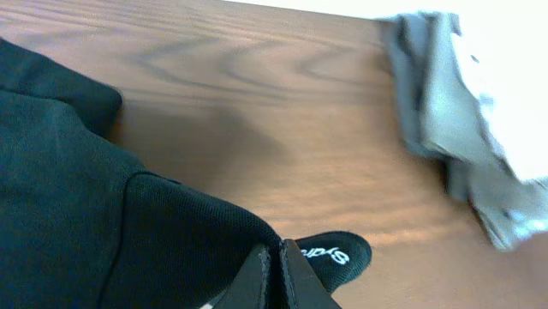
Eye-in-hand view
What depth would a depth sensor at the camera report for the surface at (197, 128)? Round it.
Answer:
approx. 30 cm
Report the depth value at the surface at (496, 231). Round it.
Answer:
approx. 37 cm
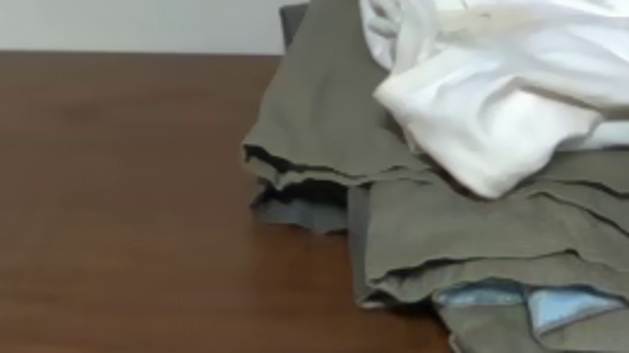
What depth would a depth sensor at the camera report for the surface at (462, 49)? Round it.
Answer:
approx. 36 cm
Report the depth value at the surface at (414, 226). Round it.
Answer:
approx. 34 cm
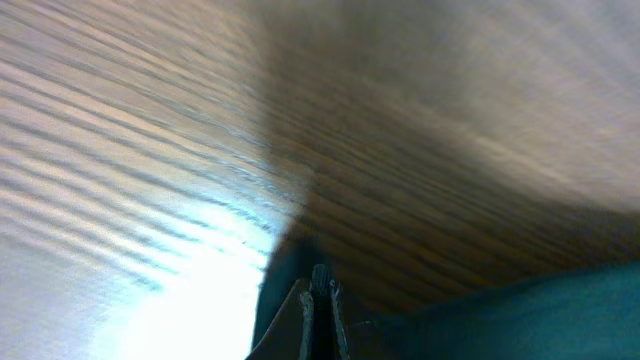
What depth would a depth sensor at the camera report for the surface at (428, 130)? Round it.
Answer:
approx. 17 cm
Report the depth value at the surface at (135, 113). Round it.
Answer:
approx. 15 cm
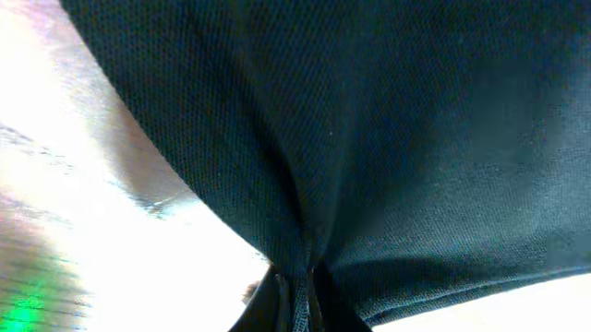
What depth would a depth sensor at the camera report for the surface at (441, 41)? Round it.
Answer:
approx. 7 cm
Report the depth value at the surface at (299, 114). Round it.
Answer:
approx. 7 cm
